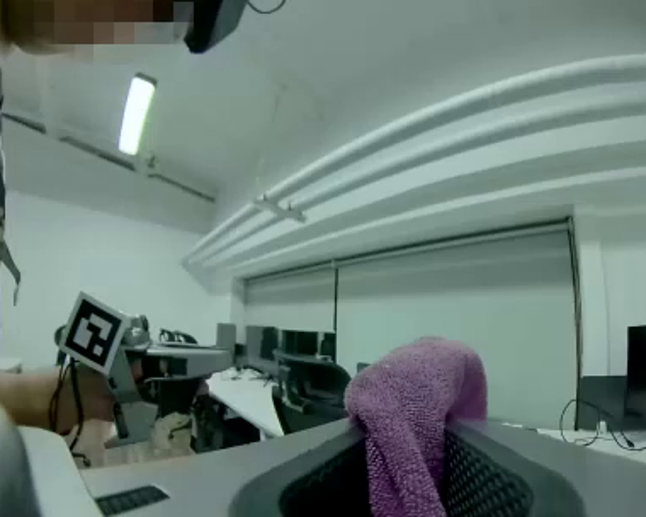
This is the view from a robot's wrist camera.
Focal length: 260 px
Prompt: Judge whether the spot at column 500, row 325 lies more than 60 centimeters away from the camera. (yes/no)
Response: Yes

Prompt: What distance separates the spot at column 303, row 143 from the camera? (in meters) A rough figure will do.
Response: 2.55 meters

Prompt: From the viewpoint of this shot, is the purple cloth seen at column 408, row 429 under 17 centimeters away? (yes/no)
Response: Yes

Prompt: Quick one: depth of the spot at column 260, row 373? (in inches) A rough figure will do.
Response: 88 inches

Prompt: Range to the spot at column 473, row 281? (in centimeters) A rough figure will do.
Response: 130 centimeters

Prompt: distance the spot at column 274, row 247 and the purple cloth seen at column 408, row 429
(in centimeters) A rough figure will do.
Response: 263 centimeters

